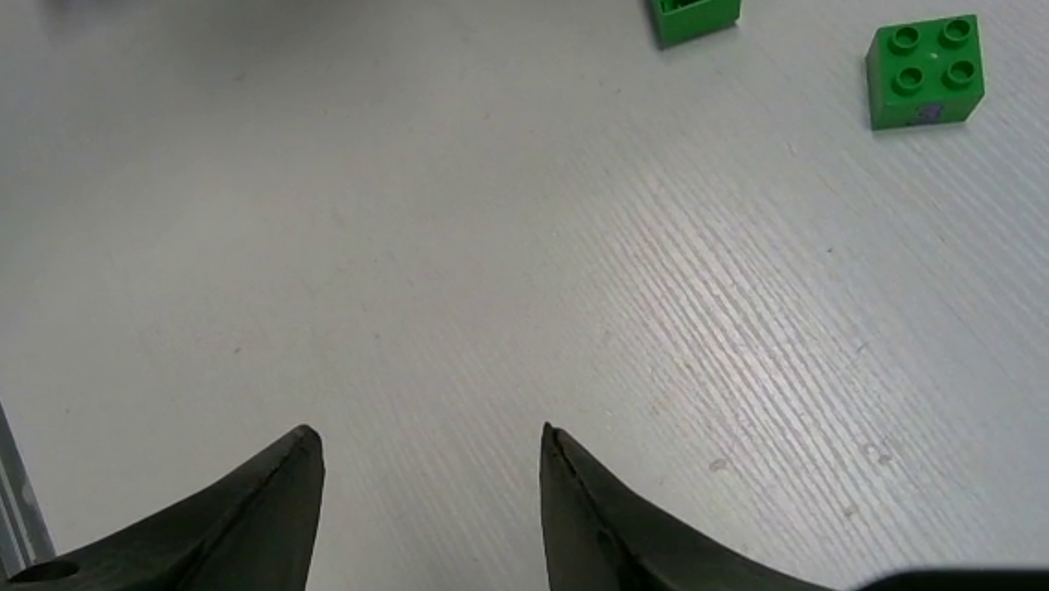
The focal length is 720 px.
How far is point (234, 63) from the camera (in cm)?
37.5
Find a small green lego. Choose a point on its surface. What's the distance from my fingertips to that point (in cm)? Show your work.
Where the fingertips would meet: pixel (430, 444), depth ≈ 14.9 cm
Small green lego: pixel (924, 67), depth ≈ 25.5 cm
Forward = object depth - fingertip depth = 25.5 - 14.9 = 10.6 cm
Right of the fingertips ≈ 17.2 cm
Down from the fingertips ≈ -12.3 cm
Total distance = √(forward² + right² + down²) = √(10.6² + 17.2² + (-12.3)²) = 23.7 cm
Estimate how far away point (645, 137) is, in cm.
30.2
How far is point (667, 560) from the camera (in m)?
0.08
